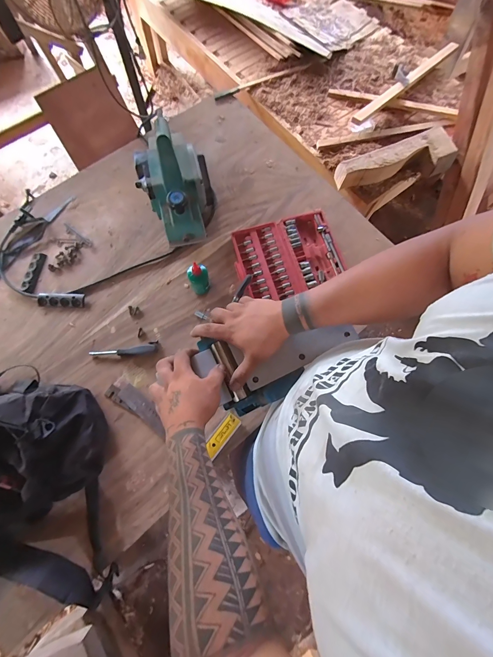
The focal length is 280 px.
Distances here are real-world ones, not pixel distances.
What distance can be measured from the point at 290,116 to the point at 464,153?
2.760ft

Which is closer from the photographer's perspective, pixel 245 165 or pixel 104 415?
pixel 104 415

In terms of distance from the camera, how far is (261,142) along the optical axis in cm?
81.4

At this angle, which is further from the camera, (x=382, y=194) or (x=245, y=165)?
(x=382, y=194)

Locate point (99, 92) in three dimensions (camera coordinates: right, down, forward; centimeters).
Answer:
(-76.6, -123.2, 145.3)

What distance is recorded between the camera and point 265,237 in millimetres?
720

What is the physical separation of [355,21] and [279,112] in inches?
34.30

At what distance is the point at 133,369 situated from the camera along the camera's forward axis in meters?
0.63

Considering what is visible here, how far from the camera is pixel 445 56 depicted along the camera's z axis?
153.7 cm

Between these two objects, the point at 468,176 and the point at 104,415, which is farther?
the point at 468,176

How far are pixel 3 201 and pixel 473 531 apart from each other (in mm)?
2253

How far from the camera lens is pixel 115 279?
69.6 centimetres

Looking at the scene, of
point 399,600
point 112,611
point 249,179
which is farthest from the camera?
point 112,611

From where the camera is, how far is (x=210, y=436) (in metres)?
0.59

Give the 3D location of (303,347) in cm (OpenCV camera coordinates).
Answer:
(10.0, 3.3, 48.4)

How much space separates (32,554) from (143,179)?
0.80 m

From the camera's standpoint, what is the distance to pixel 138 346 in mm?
634

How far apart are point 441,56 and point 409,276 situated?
2000 millimetres

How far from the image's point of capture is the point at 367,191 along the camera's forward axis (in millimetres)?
1209

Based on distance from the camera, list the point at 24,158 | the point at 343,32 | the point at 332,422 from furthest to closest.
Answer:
1. the point at 24,158
2. the point at 343,32
3. the point at 332,422

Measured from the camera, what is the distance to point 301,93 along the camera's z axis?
53.02 inches

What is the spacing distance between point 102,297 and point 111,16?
38.22 inches

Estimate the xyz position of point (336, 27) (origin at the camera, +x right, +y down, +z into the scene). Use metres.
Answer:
(0.488, -1.636, 1.510)
